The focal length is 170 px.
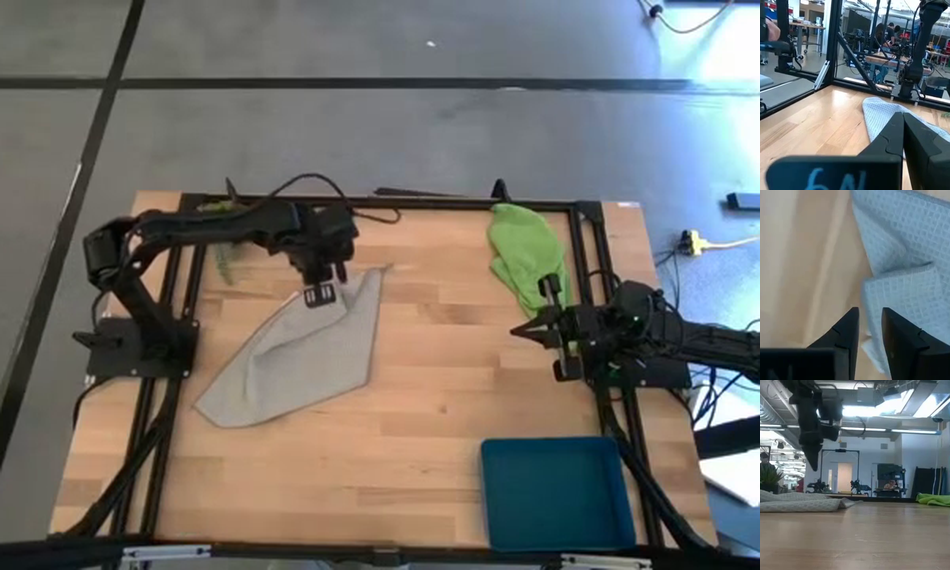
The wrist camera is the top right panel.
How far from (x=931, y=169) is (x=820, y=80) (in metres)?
0.735

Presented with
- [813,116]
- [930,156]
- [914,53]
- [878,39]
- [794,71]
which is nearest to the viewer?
[930,156]

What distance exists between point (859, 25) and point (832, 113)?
2533mm

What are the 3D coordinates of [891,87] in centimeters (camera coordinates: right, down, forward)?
(18.7, -3.6, 86.8)

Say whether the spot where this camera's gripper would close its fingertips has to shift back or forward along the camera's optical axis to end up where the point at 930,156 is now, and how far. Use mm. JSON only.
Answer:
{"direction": "back", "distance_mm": 49}

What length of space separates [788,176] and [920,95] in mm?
808

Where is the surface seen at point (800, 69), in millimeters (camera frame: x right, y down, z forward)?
(-269, -127, 924)

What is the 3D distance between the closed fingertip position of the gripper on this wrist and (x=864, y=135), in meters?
0.369

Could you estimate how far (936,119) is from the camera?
60.8cm

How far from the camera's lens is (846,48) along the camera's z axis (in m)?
0.774

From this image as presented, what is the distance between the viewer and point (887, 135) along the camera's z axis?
7.5 cm

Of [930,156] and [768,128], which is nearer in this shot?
[930,156]

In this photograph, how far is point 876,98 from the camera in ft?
2.263

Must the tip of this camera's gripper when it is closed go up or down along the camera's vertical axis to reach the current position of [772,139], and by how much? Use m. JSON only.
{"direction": "down", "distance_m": 0.080}

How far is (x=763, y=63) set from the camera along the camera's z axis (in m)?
3.692

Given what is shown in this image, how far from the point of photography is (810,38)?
458.9 cm

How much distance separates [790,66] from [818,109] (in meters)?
0.431

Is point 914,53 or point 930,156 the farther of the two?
point 914,53

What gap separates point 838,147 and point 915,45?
0.493 metres

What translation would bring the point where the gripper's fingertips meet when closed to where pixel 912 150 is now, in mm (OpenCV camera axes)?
(0, 9, -25)

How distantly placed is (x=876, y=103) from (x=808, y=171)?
0.607 meters

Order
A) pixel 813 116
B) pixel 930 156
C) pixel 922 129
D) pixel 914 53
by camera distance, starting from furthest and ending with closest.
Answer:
pixel 914 53 > pixel 813 116 > pixel 922 129 > pixel 930 156

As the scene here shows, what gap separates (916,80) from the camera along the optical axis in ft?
2.309

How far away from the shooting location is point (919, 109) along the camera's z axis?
0.688 m

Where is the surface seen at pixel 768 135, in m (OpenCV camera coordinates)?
(-0.195, 0.093, 0.430)

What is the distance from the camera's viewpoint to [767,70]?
3.326m

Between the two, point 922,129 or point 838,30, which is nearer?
point 922,129
